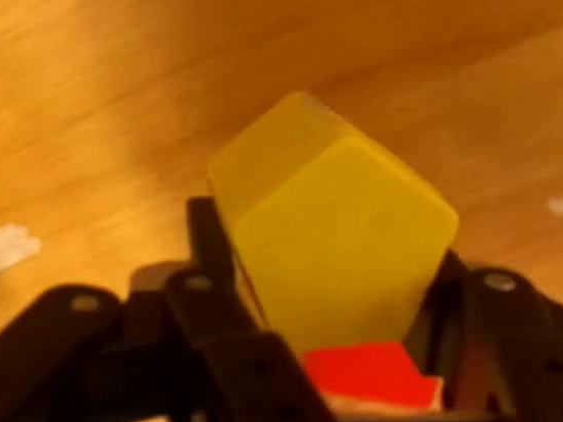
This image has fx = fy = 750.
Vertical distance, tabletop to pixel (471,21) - 0 cm
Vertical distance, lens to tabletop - 20 cm
